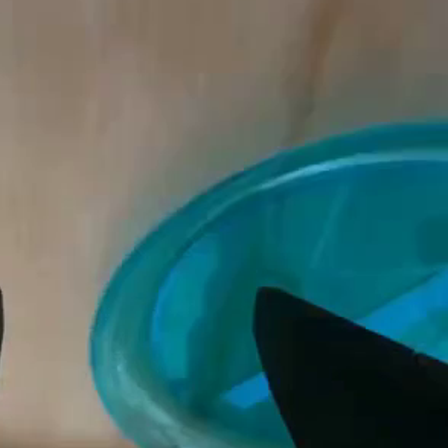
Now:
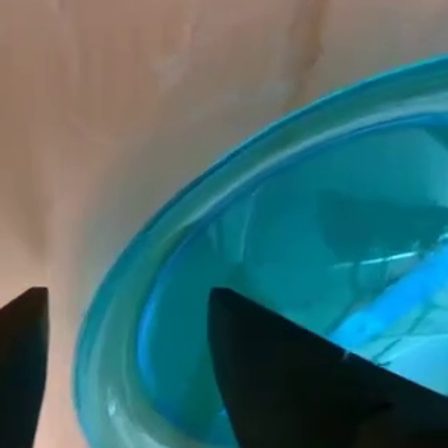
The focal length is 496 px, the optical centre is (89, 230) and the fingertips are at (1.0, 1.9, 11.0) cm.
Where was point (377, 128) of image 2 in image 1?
[376, 167]
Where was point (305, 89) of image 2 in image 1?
[303, 128]
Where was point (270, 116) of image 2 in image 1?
[272, 147]
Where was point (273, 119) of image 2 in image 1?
[275, 150]
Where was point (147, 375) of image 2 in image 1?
[157, 346]
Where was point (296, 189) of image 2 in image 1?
[292, 209]
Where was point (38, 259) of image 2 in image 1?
[75, 239]
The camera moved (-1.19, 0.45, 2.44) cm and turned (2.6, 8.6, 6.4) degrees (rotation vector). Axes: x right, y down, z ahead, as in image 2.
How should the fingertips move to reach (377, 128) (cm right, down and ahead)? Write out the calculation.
Match in image 1: (376, 167)
Lens distortion: small
Corrected for the turn = (376, 167) rotated by (-2.6, -8.6, -6.4) degrees = (276, 168)
Parallax in x = 276 - 377 = -101 px
Pixels from centre = 276 - 89 = 187 px
Depth = (focal length * move right - pixels from centre * move ahead) / parallax = (496 * (-1.19) - 187 * 2.44) / (-101) = (-590.24 - 456.28) / (-101) = -1046.52 / (-101) = 10.4 cm
Right of the camera = (x - centre x) * depth / focal length = (377 - 89) * 10.4 / 496 = 6.0 cm
Down from the camera = (y - centre y) * depth / focal length = (128 - 230) * 10.4 / 496 = -2.1 cm
From the fingertips = (right, down, depth) - fingertips = (6.0, -2.1, 10.4) - (1.0, 1.9, 11.0) = (5.0, -4.0, -0.6) cm
If I closed now, would that point be between the fingertips? no
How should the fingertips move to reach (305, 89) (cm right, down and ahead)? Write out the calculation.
Match in image 1: (303, 128)
Lens distortion: small
Corrected for the turn = (303, 128) rotated by (-2.6, -8.6, -6.4) degrees = (208, 138)
Parallax in x = 208 - 305 = -97 px
Pixels from centre = 208 - 89 = 119 px
Depth = (focal length * move right - pixels from centre * move ahead) / parallax = (496 * (-1.19) - 119 * 2.44) / (-97) = (-590.24 - 290.36) / (-97) = -880.6 / (-97) = 9.1 cm
Right of the camera = (x - centre x) * depth / focal length = (305 - 89) * 9.1 / 496 = 4.0 cm
Down from the camera = (y - centre y) * depth / focal length = (89 - 230) * 9.1 / 496 = -2.6 cm
From the fingertips = (right, down, depth) - fingertips = (4.0, -2.6, 9.1) - (1.0, 1.9, 11.0) = (3.0, -4.5, -1.9) cm
If I closed now, would that point be between the fingertips? no
